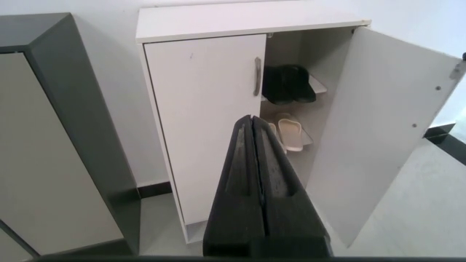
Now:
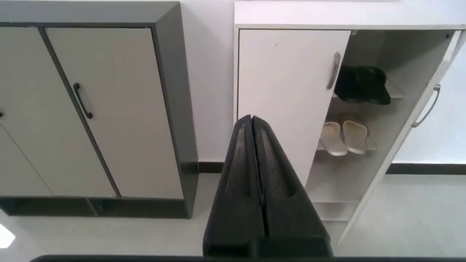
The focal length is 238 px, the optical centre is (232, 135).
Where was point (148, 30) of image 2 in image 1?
[20, 54]
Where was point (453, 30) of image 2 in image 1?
[357, 26]
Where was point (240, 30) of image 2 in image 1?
[145, 44]
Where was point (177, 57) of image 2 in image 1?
[79, 79]
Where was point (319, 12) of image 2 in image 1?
[232, 15]
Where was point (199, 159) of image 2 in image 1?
[137, 184]
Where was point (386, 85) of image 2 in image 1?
[310, 81]
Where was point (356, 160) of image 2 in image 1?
[296, 156]
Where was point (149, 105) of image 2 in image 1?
[49, 145]
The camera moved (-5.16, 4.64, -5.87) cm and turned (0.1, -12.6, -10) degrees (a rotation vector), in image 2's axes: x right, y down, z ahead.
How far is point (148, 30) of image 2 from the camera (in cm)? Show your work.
In image 1: (20, 54)
Lens distortion: small
Without the rotation = (20, 54) rotated by (-0.1, 12.6, 10) degrees = (113, 39)
Disparity in x = 113 - 148 = -35 px
Pixels from centre = 113 - 232 = -119 px
Depth = (focal length * move right - pixels from centre * move ahead) / disparity = (238 * (-5.16) - (-119) * (-5.87)) / (-35) = (-1228.08 - 698.53) / (-35) = -1926.61 / (-35) = 55.0 cm
